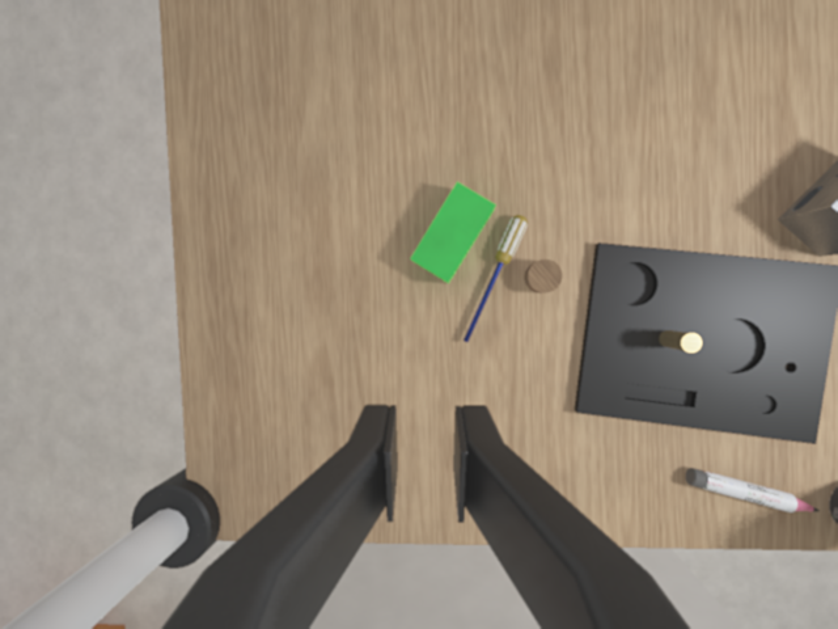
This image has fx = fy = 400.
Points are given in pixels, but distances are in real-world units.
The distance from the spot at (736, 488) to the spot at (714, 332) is 14 centimeters.
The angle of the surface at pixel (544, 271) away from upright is 90°.
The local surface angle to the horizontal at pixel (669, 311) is 0°.
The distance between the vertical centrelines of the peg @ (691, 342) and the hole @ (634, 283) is 6 centimeters.
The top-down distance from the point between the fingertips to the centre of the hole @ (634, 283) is 18 centimeters.
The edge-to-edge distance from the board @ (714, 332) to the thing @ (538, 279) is 3 centimeters.
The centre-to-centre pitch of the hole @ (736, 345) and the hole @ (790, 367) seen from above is 5 centimeters.
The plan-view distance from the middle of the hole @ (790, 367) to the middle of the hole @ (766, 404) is 4 centimeters.
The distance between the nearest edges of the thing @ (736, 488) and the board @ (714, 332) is 4 centimeters.
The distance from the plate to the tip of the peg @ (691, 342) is 4 centimeters.
